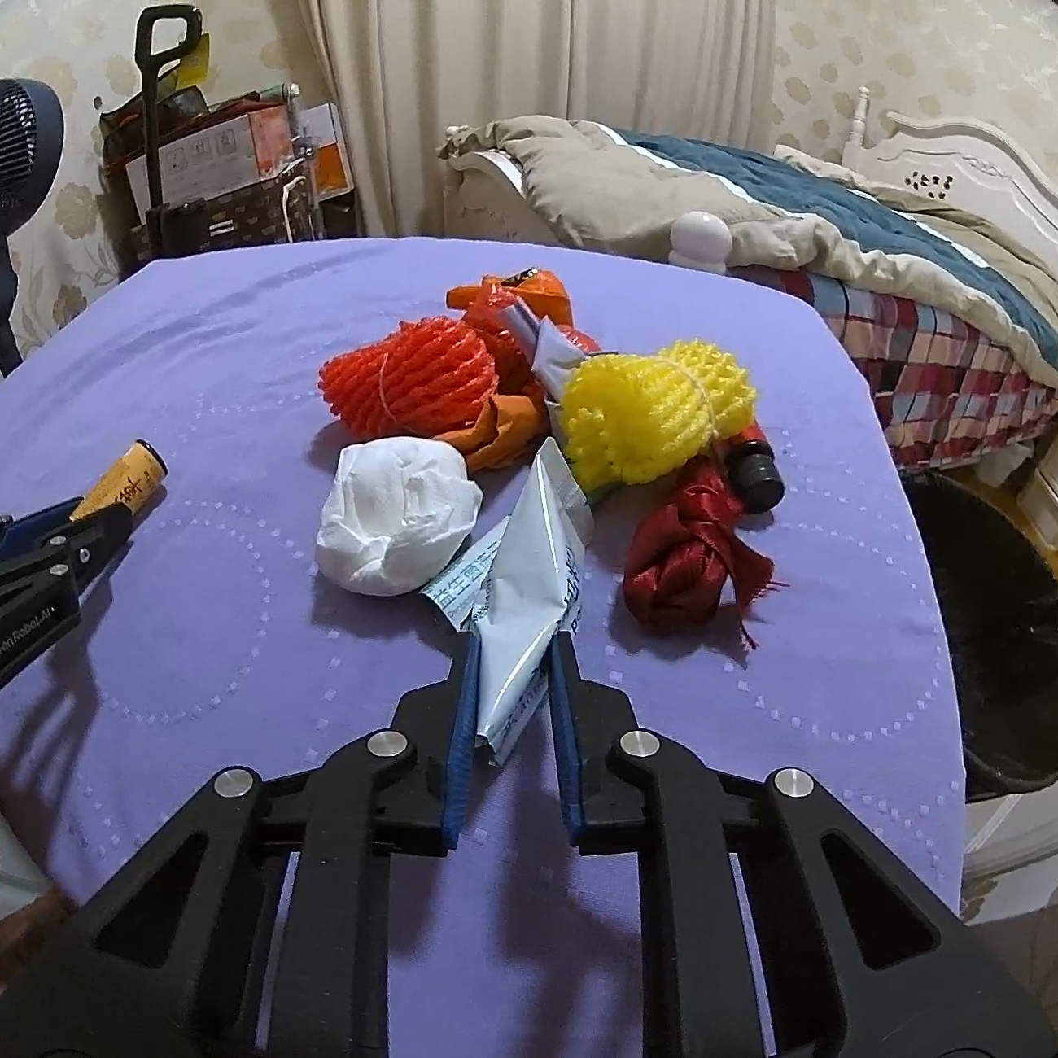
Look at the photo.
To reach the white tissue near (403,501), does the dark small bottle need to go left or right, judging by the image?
left
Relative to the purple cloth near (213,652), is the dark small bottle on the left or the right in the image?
right
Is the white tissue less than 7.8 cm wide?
yes
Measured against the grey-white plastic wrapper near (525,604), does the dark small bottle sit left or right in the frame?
right
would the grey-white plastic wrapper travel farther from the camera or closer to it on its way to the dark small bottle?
farther
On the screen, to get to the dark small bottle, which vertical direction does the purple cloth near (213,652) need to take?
up
